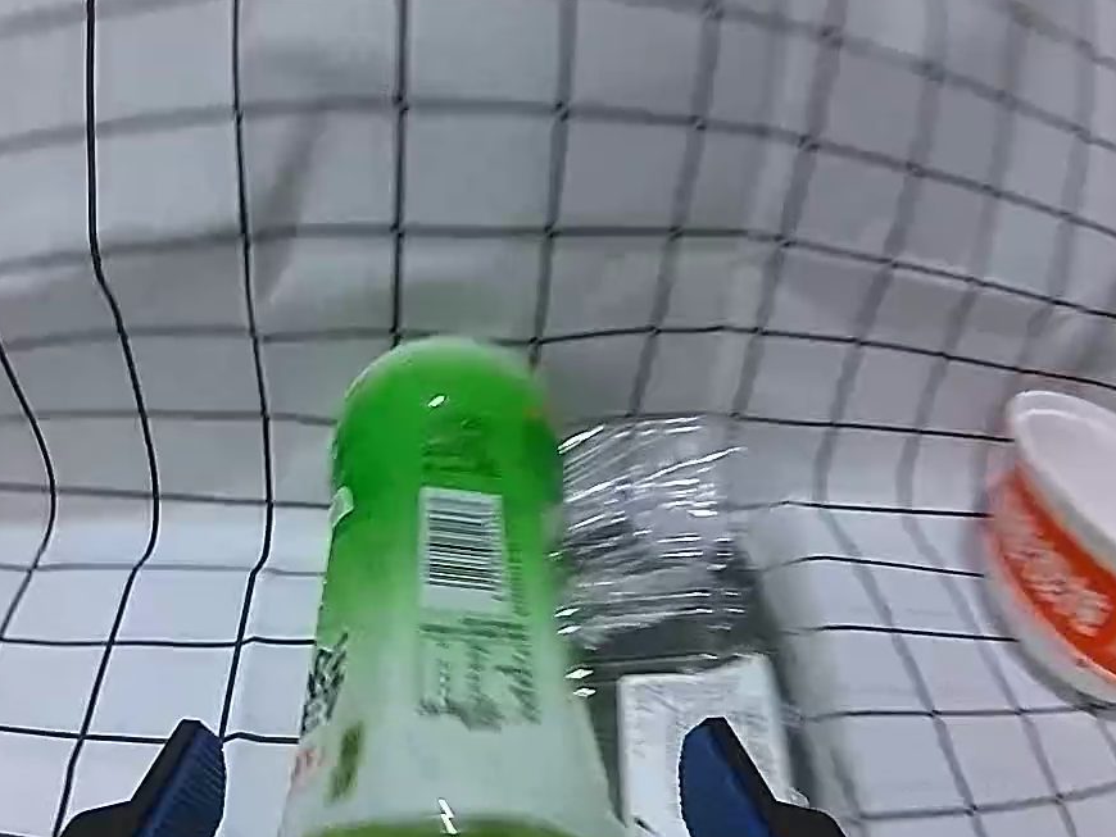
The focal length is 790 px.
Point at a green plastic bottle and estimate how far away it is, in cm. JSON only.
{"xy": [450, 819], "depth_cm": 11.6}
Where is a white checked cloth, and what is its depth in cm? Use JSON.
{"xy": [236, 26], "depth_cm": 18.6}
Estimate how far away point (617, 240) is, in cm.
24.1
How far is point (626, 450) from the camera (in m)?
0.305
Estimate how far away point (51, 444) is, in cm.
28.2
